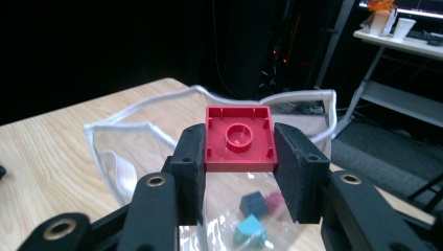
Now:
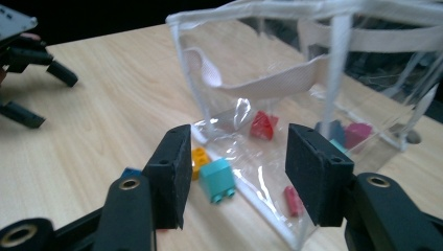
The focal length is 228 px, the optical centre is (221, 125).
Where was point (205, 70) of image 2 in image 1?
[119, 174]
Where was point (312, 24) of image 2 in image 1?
hidden
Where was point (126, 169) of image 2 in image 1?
out of view
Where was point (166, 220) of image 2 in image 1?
on the gripper
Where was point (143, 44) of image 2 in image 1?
[86, 119]
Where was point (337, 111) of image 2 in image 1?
[266, 175]
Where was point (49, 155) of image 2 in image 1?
out of view
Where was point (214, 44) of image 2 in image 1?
[128, 147]
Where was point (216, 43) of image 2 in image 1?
[130, 146]
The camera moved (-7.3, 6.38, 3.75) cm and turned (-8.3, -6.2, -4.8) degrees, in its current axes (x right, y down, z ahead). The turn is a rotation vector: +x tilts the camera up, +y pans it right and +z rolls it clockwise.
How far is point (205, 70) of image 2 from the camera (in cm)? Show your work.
Match in image 1: (119, 174)
Lens distortion: small
Corrected for the turn = (119, 174) rotated by (8.3, 6.2, 4.8) degrees = (147, 132)
Disparity in y = 132 - 70 = 62 px
Pixels from centre = 132 - 125 = 7 px
Depth = (focal length * move down - pixels from centre * move ahead) / disparity = (228 * 6.38 - 7 * 3.75) / 62 = (1454.64 - 26.25) / 62 = 1428.39 / 62 = 23.0 cm
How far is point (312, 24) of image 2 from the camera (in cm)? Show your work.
Match in image 1: hidden, so can't triangulate
Depth: about 27.0 cm
